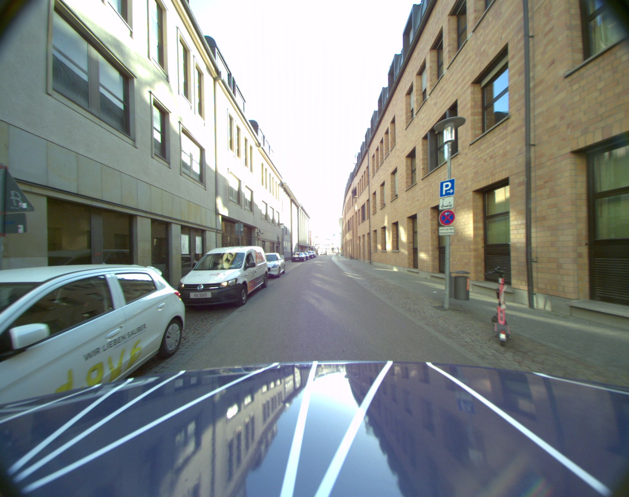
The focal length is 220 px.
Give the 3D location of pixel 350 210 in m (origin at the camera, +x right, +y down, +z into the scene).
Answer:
(6.26, -7.45, 40.33)

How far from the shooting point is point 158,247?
8227mm

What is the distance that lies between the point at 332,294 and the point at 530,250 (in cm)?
571

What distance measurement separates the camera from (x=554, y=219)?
4.96 meters

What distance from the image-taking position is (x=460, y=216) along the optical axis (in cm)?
836

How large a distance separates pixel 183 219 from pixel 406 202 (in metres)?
12.2

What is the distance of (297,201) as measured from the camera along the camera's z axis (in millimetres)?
44325

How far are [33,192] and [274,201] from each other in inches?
951

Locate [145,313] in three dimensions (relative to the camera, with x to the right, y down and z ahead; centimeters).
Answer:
(-226, 83, 293)

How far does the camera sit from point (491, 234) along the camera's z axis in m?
7.58

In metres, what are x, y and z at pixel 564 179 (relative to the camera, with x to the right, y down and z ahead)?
(5.35, -1.53, 4.75)

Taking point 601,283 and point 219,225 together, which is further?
point 219,225

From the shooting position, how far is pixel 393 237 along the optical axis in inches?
654

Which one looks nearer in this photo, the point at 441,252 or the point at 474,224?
the point at 474,224

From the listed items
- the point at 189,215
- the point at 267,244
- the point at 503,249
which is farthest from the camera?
the point at 267,244

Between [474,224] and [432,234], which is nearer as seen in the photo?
[474,224]

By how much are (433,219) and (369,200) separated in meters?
13.4

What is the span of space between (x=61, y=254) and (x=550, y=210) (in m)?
11.2

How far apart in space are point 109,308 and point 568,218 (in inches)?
319

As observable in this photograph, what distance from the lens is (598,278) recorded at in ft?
14.8

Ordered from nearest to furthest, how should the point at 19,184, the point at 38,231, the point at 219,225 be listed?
the point at 19,184 → the point at 38,231 → the point at 219,225

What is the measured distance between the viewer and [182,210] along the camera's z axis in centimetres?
967

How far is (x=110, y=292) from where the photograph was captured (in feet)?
8.43
